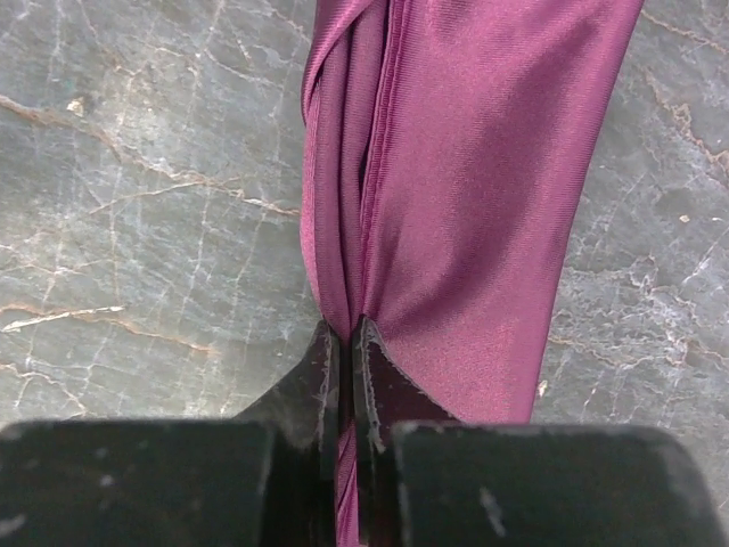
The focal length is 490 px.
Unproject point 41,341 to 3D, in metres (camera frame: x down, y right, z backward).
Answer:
(0.020, -0.094, -0.140)

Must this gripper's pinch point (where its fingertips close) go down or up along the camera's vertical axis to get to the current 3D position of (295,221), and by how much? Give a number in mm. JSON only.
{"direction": "up", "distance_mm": 32}

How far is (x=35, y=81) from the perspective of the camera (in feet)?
0.41

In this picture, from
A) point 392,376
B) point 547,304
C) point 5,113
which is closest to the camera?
point 392,376

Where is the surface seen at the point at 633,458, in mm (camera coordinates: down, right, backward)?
(12, 18, -33)

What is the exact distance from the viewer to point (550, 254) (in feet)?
0.50

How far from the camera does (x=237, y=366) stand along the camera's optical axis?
0.500ft

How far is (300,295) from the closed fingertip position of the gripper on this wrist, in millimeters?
18

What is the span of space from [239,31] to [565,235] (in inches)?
4.38

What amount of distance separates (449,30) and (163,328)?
0.384 ft

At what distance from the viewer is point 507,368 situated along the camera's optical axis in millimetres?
158

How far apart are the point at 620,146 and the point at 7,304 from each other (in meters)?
0.19

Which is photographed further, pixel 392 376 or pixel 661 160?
pixel 661 160

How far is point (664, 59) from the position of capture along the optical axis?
152 mm

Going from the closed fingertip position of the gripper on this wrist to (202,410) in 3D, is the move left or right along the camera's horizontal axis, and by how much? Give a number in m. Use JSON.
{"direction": "left", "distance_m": 0.046}

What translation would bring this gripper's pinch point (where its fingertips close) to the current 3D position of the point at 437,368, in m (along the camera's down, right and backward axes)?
(0.012, 0.028, -0.005)

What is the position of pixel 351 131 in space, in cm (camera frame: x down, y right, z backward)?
(-3.8, -0.4, -13.4)

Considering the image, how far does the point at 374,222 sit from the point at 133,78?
75 mm

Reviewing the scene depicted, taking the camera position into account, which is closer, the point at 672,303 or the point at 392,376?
the point at 392,376

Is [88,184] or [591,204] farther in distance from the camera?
[591,204]

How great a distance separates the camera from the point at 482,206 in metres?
0.14

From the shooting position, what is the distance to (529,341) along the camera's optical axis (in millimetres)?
157

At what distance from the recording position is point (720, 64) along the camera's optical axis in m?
0.16

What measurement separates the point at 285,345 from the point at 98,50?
0.314 ft

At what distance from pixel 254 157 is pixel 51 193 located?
55mm

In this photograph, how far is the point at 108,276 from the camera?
139 millimetres

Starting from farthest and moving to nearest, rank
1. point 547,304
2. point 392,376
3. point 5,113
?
point 547,304 → point 5,113 → point 392,376
